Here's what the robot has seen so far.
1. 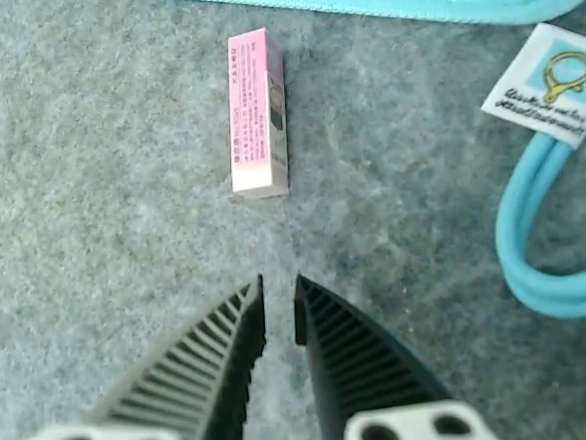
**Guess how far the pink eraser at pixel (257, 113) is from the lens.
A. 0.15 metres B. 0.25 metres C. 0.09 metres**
A

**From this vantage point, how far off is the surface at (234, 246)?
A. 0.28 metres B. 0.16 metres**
B

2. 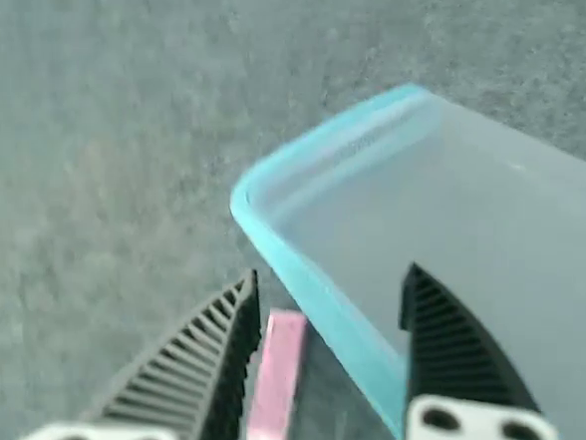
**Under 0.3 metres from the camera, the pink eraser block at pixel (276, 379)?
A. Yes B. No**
A

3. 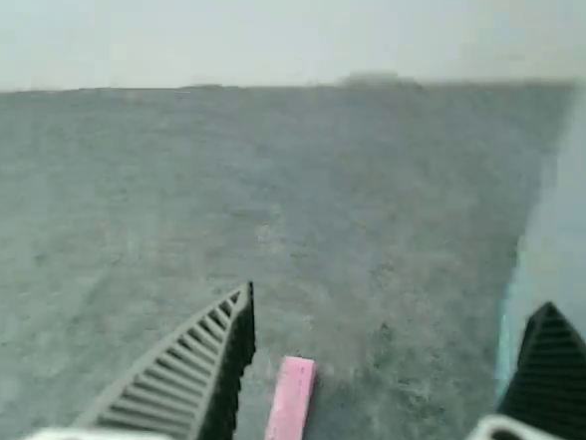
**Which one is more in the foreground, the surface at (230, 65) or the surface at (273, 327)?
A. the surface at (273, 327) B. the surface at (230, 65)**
A

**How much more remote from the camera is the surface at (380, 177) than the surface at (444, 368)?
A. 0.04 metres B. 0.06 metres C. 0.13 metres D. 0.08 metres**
D

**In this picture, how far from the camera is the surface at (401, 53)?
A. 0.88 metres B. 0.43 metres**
B

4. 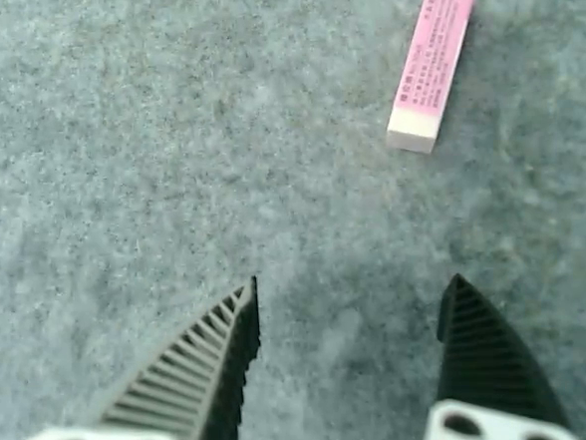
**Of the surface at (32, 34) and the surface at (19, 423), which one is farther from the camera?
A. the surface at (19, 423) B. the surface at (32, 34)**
B

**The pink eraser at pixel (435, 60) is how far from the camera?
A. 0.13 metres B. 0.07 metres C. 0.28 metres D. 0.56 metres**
A

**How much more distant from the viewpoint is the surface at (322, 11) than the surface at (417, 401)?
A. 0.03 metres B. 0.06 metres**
A

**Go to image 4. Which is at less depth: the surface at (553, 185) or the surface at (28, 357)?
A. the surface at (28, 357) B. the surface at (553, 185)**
B

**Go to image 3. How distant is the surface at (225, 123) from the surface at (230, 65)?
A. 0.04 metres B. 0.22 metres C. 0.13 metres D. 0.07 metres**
C

